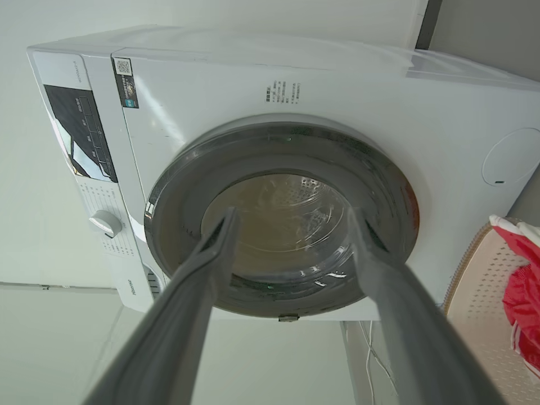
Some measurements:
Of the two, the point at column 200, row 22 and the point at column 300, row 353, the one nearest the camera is the point at column 200, row 22.
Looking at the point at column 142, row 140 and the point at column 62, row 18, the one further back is the point at column 62, row 18.
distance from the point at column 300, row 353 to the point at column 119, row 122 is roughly 134 cm
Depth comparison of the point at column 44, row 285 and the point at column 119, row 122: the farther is the point at column 44, row 285.
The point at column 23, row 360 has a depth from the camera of 114 cm.
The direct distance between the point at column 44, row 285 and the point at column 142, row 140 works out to 148 cm.
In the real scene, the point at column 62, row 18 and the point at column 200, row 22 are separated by 40 cm, point to point.
